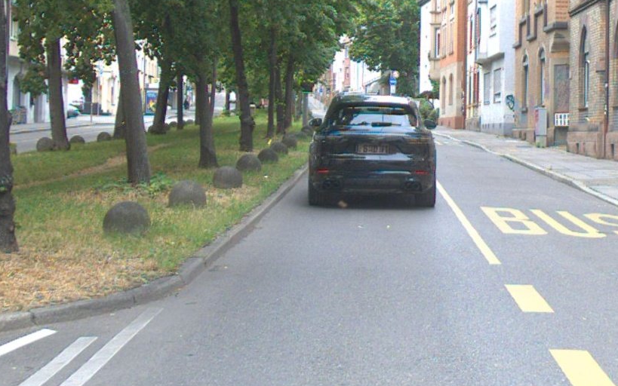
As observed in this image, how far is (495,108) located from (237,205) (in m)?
45.1

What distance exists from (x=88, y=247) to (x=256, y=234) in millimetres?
3481

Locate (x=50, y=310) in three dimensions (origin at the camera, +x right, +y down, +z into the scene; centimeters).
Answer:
(-178, 77, 879)

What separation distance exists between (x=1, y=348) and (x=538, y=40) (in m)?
41.5

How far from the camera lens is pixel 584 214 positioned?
18380mm

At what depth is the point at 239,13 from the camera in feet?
108

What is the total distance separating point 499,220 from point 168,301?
315 inches

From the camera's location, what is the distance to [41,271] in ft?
32.8

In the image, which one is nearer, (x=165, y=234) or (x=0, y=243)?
(x=0, y=243)

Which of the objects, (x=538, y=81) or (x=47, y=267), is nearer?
(x=47, y=267)

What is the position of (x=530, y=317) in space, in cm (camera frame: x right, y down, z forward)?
(163, 87, 893)

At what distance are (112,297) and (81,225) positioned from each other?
172 inches

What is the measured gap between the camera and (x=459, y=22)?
76.6 metres

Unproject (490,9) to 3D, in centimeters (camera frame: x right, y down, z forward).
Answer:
(906, -875, 6014)

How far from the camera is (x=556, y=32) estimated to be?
143ft

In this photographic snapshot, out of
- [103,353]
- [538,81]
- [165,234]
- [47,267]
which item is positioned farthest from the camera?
[538,81]

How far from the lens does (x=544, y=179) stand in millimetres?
27220

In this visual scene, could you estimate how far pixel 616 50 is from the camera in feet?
113

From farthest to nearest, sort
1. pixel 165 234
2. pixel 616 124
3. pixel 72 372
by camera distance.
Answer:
1. pixel 616 124
2. pixel 165 234
3. pixel 72 372

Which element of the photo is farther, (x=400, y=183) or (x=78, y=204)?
(x=400, y=183)

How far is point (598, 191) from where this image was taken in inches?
912

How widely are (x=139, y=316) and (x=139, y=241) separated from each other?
122 inches

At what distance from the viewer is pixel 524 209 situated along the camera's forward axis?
19000 mm
